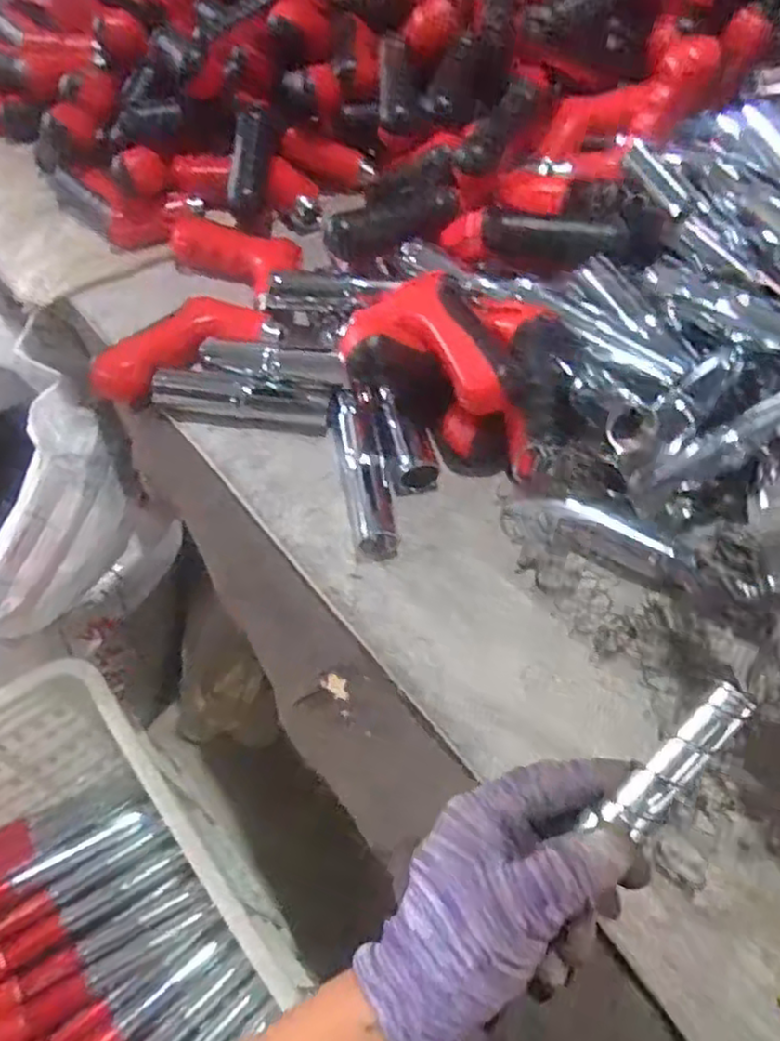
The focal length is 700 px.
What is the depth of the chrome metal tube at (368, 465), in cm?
46.2
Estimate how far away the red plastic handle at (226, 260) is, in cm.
57.3
